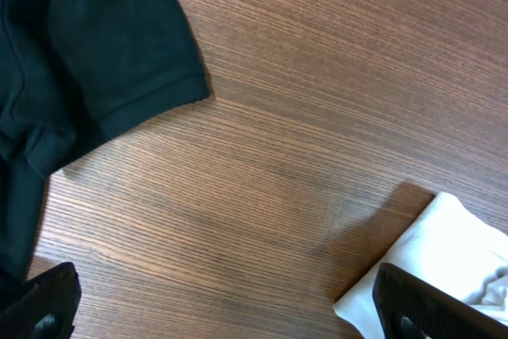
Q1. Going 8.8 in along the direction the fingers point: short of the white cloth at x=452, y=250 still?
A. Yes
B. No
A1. B.

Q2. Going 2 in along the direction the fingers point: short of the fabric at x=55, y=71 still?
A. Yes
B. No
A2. A.

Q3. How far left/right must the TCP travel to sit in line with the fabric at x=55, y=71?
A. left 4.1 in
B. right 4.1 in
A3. A.

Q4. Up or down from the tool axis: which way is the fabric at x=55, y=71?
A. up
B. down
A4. A.

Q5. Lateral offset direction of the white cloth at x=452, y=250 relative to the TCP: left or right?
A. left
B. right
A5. B.

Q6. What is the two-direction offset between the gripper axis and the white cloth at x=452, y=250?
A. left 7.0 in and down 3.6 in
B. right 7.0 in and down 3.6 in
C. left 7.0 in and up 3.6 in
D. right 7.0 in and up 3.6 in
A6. B.

